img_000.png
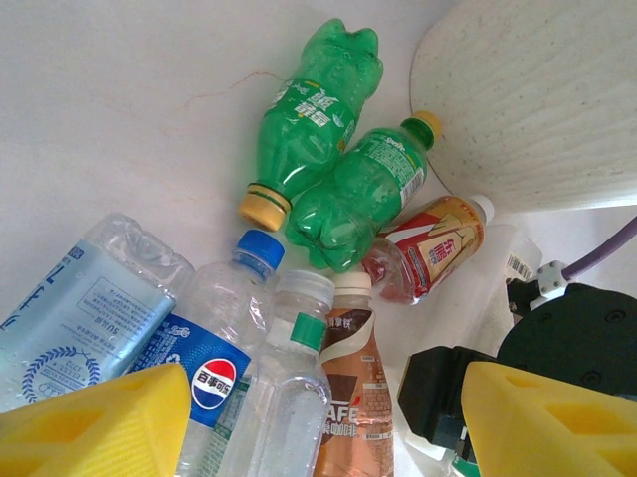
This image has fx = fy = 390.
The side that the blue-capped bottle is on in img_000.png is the left.
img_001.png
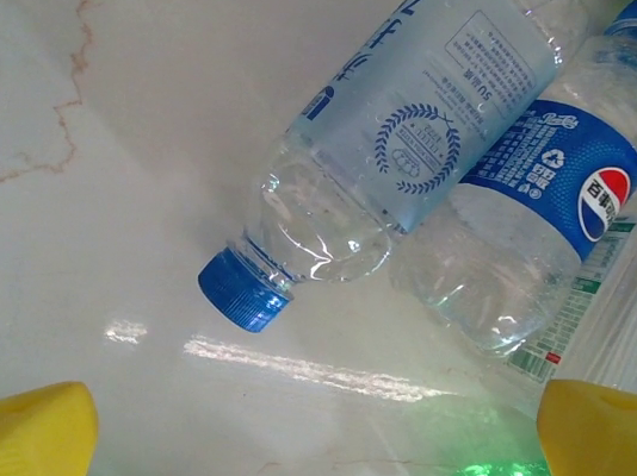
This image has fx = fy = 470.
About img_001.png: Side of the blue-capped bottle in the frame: right.
